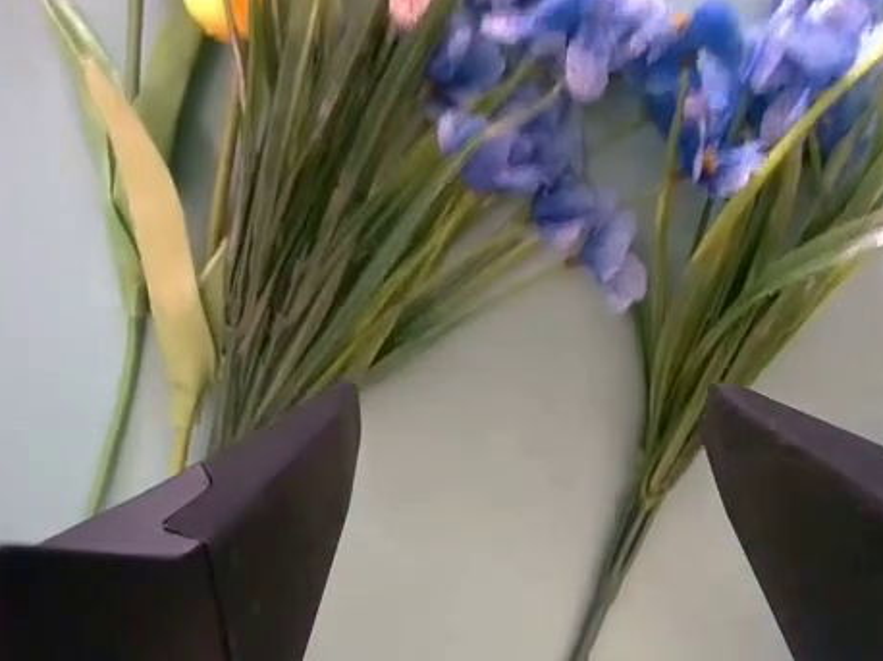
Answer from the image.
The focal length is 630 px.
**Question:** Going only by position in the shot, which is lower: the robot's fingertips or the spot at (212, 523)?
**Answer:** the spot at (212, 523)

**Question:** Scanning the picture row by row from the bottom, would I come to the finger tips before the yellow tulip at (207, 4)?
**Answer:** yep

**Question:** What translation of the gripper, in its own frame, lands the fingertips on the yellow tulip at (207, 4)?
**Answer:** left by 8.9 cm, up by 7.4 cm, forward by 9.6 cm

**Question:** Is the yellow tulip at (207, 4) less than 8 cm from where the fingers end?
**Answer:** nope

